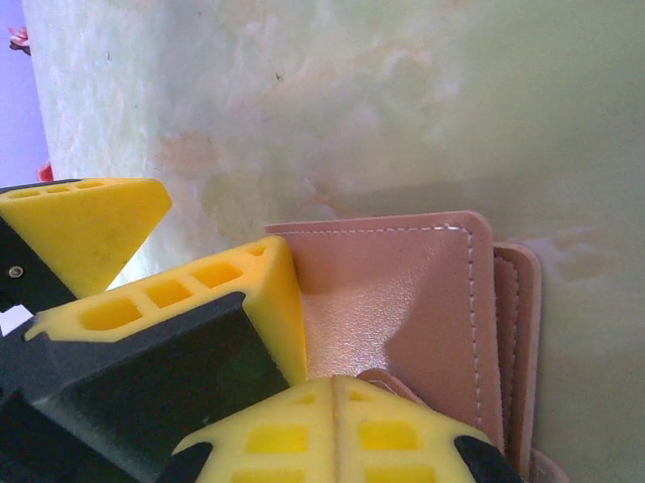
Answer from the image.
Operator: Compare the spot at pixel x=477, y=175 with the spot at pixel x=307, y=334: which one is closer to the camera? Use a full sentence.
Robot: Of the spot at pixel x=477, y=175 and the spot at pixel x=307, y=334, the shallower in depth is the spot at pixel x=477, y=175.
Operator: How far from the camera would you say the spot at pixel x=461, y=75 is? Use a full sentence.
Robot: In this image, the depth of the spot at pixel x=461, y=75 is roughly 3.1 in.
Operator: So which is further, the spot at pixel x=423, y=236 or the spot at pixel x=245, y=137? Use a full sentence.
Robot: Ranking the spot at pixel x=423, y=236 and the spot at pixel x=245, y=137 by depth, the farther comes out as the spot at pixel x=245, y=137.
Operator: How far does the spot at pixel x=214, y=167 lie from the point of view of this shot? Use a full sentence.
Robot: The spot at pixel x=214, y=167 appears at a camera distance of 6.4 in.
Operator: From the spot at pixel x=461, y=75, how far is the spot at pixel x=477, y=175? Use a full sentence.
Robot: Measured in 3D, the distance from the spot at pixel x=461, y=75 to the spot at pixel x=477, y=175 is 0.8 in.
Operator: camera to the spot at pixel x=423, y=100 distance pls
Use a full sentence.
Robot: The range from the camera to the spot at pixel x=423, y=100 is 3.4 in.
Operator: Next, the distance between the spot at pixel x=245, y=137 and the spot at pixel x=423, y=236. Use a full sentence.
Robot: The 3D distance between the spot at pixel x=245, y=137 and the spot at pixel x=423, y=236 comes to 3.4 in.
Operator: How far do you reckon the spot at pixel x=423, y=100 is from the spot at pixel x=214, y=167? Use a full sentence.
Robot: The straight-line distance between the spot at pixel x=423, y=100 and the spot at pixel x=214, y=167 is 4.0 in.
